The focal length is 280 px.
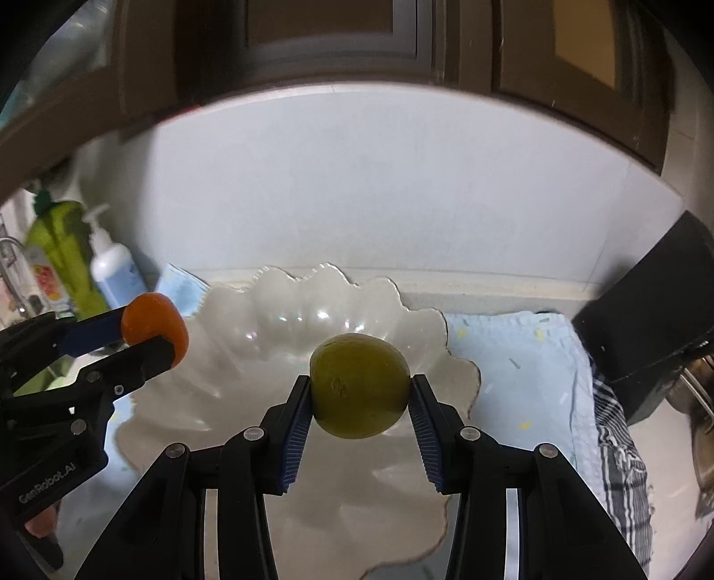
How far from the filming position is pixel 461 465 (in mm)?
67

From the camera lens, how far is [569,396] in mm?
217

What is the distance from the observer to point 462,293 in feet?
0.961

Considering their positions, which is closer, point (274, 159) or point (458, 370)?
point (458, 370)

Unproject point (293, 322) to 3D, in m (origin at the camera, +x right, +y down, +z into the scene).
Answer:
(-0.070, 0.017, 0.280)

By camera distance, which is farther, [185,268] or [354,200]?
[185,268]

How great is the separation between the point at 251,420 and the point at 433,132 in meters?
0.297

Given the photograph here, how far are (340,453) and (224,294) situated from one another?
0.190 metres

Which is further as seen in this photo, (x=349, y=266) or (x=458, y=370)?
(x=349, y=266)

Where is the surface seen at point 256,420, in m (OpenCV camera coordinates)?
(-0.092, 0.101, 0.218)

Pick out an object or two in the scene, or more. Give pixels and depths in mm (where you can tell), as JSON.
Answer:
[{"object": "checked cloth", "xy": [618, 464]}, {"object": "bowl", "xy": [250, 339], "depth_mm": 269}, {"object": "orange", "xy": [154, 324], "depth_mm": 110}, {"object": "green fruit", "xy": [359, 386], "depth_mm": 102}]

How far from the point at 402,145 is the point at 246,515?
0.826 ft

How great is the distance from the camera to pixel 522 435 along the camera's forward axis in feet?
0.665

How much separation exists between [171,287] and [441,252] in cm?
32.1

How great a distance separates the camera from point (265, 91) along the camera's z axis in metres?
0.183

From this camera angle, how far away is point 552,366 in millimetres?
239

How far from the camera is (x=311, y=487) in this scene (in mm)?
175

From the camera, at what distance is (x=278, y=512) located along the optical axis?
0.504ft
